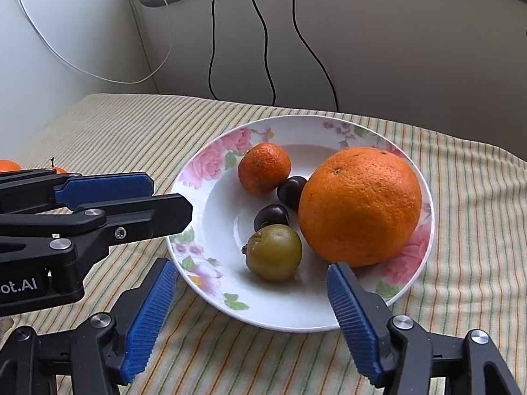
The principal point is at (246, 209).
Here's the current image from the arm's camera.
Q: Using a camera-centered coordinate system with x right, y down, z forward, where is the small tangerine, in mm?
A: (11, -15, 195)
